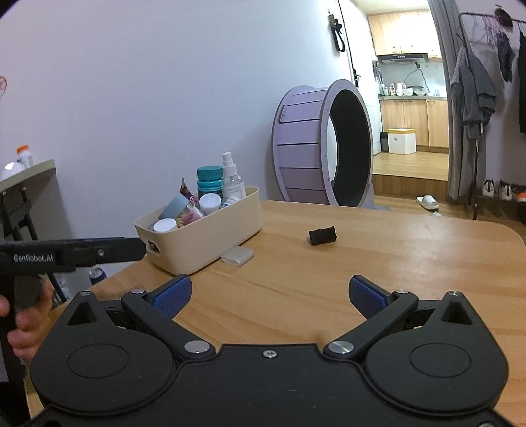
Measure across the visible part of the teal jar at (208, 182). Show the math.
Physical size ≈ 4.0 cm
Edges: (197, 182), (221, 182)
Apparent size = 221 - 197 = 24 px
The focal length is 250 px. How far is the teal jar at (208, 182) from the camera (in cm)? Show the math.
Distance = focal length · physical size / apparent size = 250 · 4.0 / 24 = 41.7 cm
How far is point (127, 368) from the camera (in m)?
0.042
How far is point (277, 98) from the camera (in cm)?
133.0
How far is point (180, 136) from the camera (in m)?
0.925
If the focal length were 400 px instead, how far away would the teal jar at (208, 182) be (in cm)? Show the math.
Distance = focal length · physical size / apparent size = 400 · 4.0 / 24 = 66.7 cm
